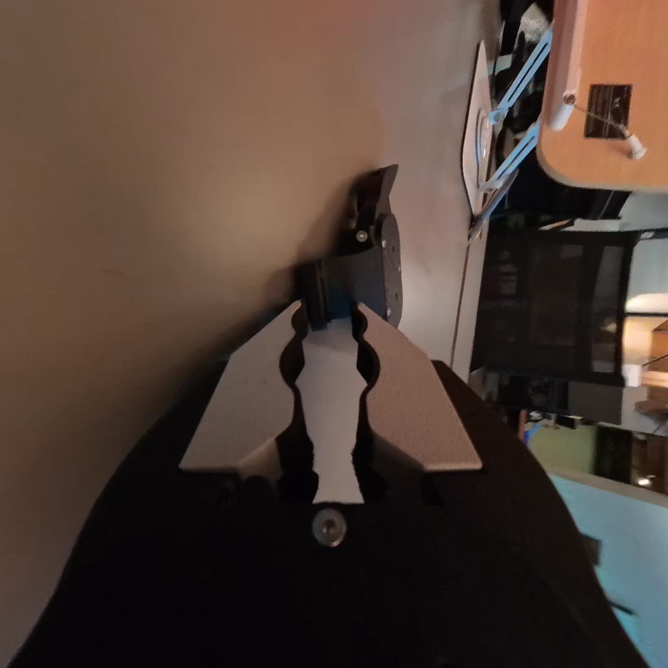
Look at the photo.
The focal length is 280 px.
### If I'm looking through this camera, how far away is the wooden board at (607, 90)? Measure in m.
About 0.309 m.

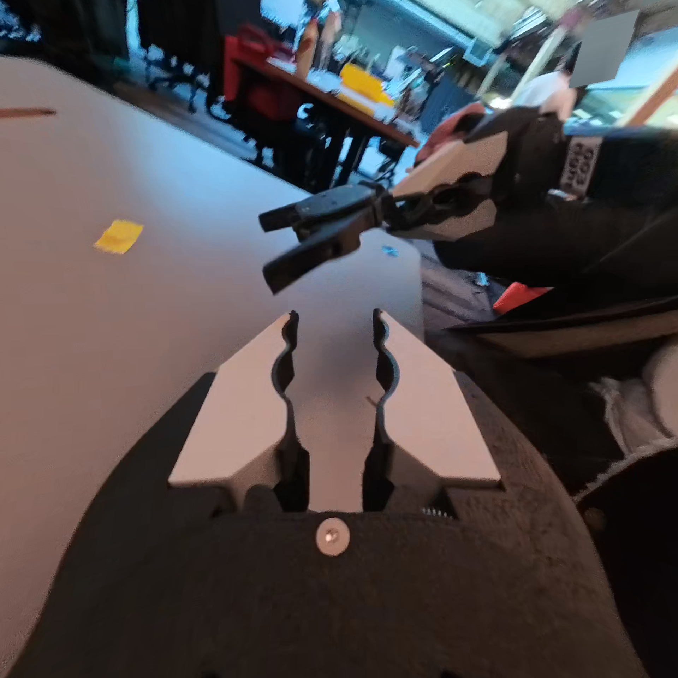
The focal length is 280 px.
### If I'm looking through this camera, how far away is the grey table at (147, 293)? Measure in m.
About 0.253 m.

